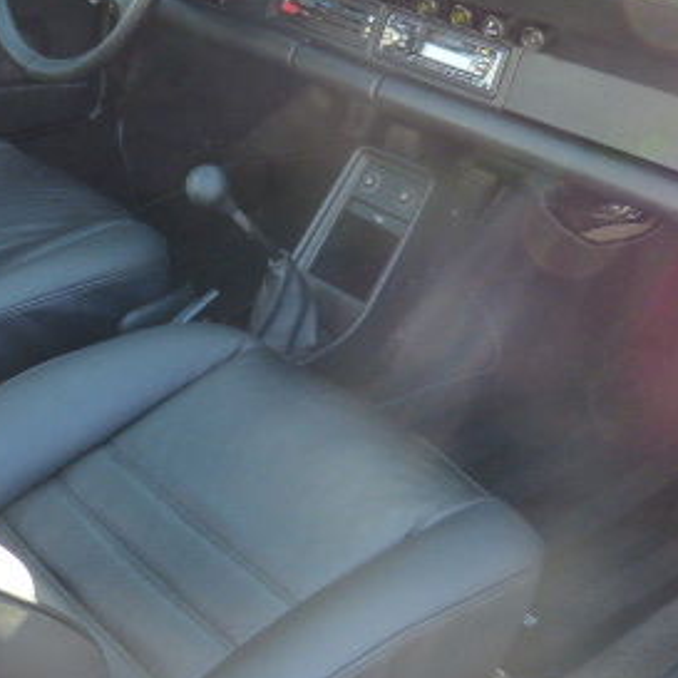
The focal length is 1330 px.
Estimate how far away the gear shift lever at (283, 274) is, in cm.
151.3
